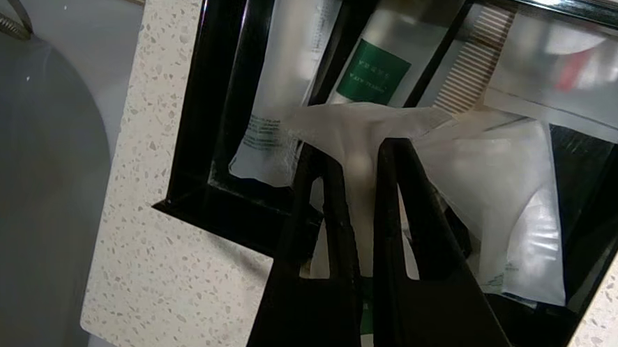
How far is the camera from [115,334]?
1.064ft

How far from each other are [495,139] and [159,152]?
197mm

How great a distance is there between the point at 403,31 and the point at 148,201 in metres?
0.19

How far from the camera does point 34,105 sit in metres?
0.95

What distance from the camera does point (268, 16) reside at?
9.37 inches

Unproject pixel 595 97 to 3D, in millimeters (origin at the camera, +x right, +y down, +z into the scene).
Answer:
(125, -33, 193)

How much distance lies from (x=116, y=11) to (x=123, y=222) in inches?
13.51

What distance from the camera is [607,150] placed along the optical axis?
19.9cm

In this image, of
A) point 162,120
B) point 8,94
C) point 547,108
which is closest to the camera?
point 547,108

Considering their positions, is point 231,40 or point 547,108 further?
point 231,40

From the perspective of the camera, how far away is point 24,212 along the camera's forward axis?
3.399 ft

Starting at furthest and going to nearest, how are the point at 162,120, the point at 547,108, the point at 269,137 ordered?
1. the point at 162,120
2. the point at 269,137
3. the point at 547,108

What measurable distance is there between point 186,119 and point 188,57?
0.06 metres

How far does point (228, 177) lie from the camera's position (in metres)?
0.27

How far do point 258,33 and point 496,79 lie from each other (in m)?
0.12

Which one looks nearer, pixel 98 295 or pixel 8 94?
pixel 98 295

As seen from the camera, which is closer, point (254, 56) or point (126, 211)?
point (254, 56)

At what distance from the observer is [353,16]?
0.22m

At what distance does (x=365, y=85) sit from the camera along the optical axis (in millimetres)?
217

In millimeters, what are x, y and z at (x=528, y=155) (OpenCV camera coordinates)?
(100, -8, 203)

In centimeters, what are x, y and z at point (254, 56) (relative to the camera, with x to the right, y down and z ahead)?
(-3.0, -6.3, 24.5)

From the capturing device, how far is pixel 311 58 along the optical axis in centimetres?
22.4

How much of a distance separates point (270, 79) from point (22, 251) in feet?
3.50
